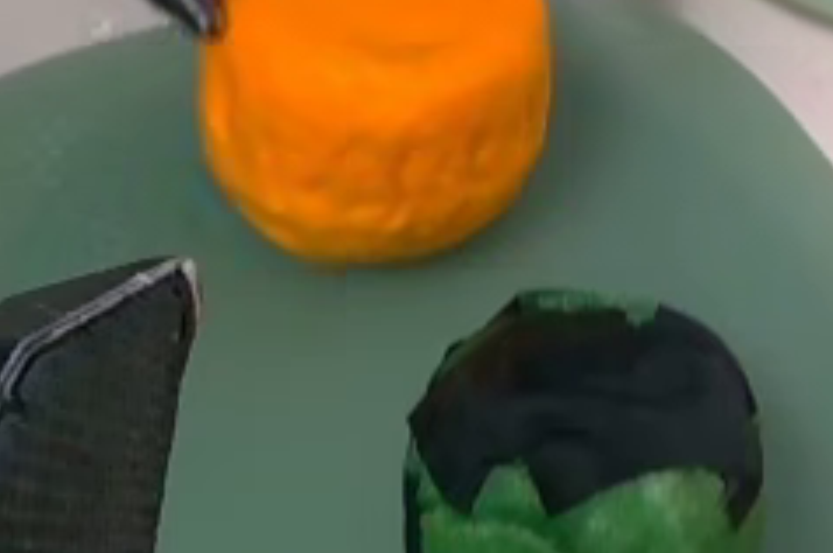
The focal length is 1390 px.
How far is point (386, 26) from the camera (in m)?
0.248
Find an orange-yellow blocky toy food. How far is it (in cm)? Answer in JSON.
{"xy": [372, 92], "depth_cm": 24.0}
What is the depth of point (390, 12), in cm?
25.1
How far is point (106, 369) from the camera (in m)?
0.083
